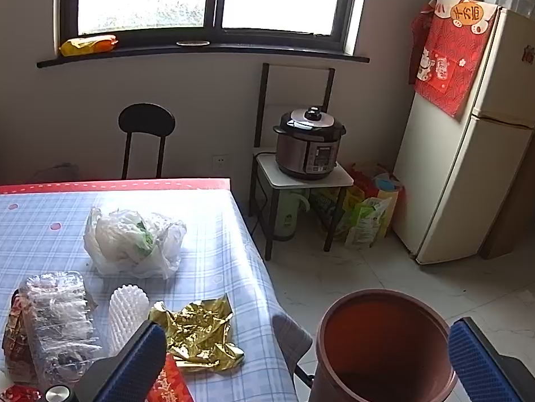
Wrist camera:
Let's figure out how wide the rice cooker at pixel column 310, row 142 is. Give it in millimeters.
274 millimeters
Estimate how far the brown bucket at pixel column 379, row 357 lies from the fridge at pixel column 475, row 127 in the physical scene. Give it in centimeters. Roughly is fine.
111 centimeters
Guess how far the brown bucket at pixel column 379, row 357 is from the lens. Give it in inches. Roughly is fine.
28 inches
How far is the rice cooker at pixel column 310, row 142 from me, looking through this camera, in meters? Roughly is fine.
1.40 meters
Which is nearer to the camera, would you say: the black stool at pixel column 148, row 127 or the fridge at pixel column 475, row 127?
the black stool
